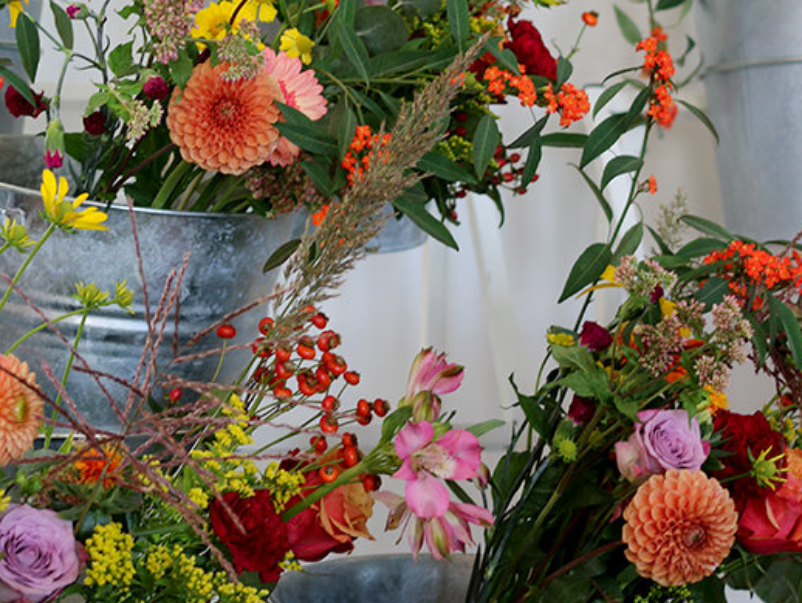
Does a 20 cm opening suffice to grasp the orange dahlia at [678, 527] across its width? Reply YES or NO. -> YES
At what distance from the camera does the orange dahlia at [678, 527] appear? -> 51.9 in
